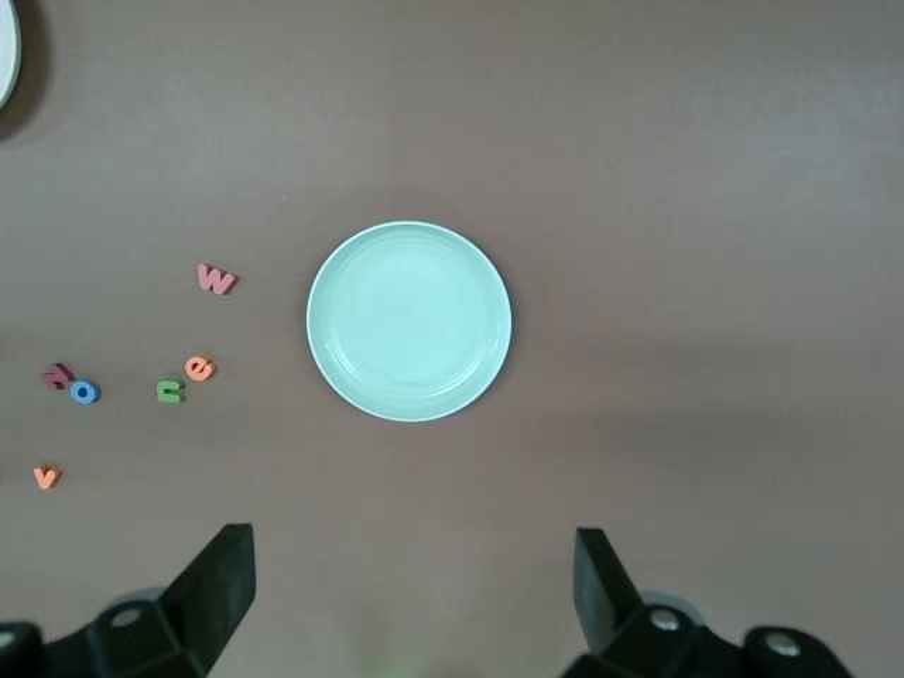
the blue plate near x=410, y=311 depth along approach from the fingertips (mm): 391
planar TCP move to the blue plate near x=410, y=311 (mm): 31 left, 45 up
